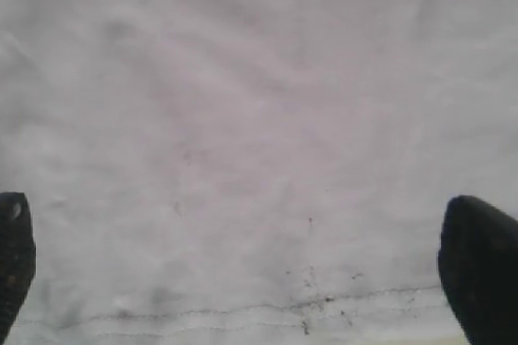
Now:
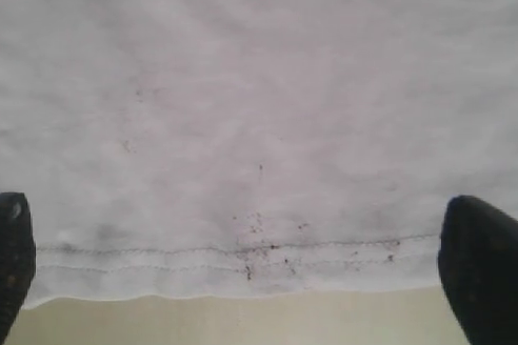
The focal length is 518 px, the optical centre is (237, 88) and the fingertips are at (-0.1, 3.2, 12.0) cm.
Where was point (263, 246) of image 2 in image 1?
[318, 299]
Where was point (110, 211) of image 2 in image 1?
[163, 275]
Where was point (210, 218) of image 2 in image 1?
[263, 275]
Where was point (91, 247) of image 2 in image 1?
[146, 312]
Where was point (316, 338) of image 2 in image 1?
out of view
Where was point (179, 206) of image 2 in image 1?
[231, 265]
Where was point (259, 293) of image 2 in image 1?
out of view
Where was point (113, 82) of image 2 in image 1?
[163, 149]
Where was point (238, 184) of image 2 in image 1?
[289, 239]
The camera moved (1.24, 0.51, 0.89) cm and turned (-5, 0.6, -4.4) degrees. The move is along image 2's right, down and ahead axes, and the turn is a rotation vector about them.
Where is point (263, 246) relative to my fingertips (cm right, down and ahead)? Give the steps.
In image 1: (318, 299)
Lens distortion: small
Without the rotation = (318, 299) rotated by (5, -0.6, 4.4) degrees = (296, 253)
Disparity in x = 296 - 263 = 33 px
Pixels from centre = 296 - 237 = 59 px
Depth = (focal length · move right - pixels from centre · move ahead) / disparity = (518 · 1.24 - 59 · 0.89) / 33 = (642.32 - 52.51) / 33 = 589.81 / 33 = 17.9 cm
Right of the camera = (x - centre x) · depth / focal length = (263 - 237) · 17.9 / 518 = 0.9 cm
Down from the camera = (y - centre y) · depth / focal length = (246 - 88) · 17.9 / 518 = 5.5 cm
From the fingertips = (right, down, depth) - fingertips = (0.9, 5.5, 17.9) - (-0.1, 3.2, 12.0) = (1.0, 2.3, 5.9) cm
Between the fingers? no
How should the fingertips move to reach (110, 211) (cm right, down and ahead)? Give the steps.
In image 1: (163, 275)
Lens distortion: small
Without the rotation = (163, 275) rotated by (5, -0.6, 4.4) degrees = (147, 219)
Disparity in x = 147 - 110 = 37 px
Pixels from centre = 147 - 237 = -90 px
Depth = (focal length · move right - pixels from centre · move ahead) / disparity = (518 · 1.24 - (-90) · 0.89) / 37 = (642.32 - (-80.1)) / 37 = 722.42 / 37 = 19.5 cm
Right of the camera = (x - centre x) · depth / focal length = (110 - 237) · 19.5 / 518 = -4.8 cm
Down from the camera = (y - centre y) · depth / focal length = (211 - 88) · 19.5 / 518 = 4.6 cm
From the fingertips = (right, down, depth) - fingertips = (-4.8, 4.6, 19.5) - (-0.1, 3.2, 12.0) = (-4.7, 1.4, 7.5) cm
Between the fingers? no
